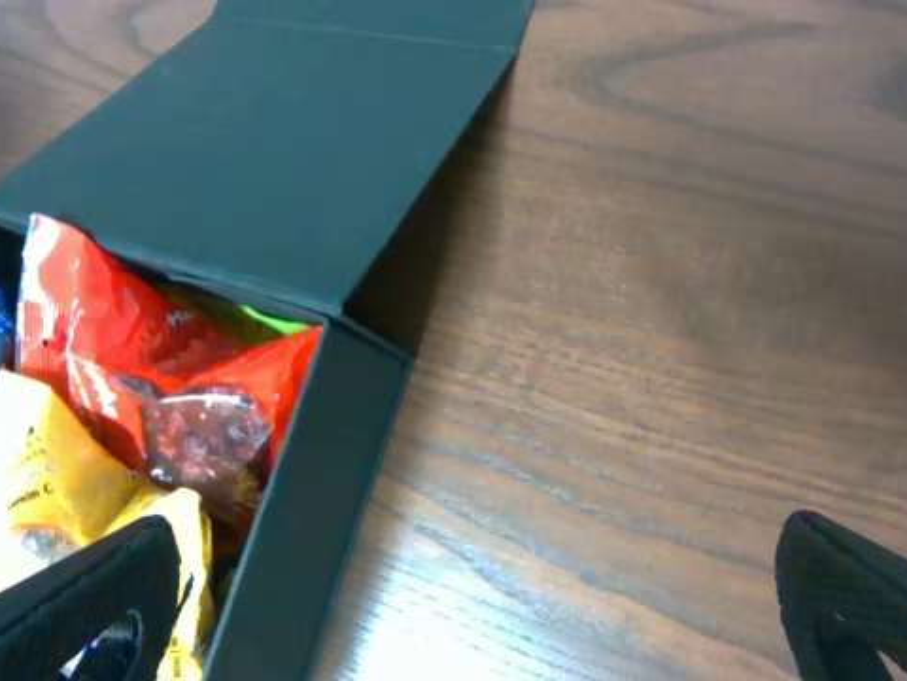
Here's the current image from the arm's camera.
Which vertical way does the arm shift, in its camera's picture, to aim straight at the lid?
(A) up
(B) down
A

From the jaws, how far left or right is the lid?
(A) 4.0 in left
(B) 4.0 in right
A

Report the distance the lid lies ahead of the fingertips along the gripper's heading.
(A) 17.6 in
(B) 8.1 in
B

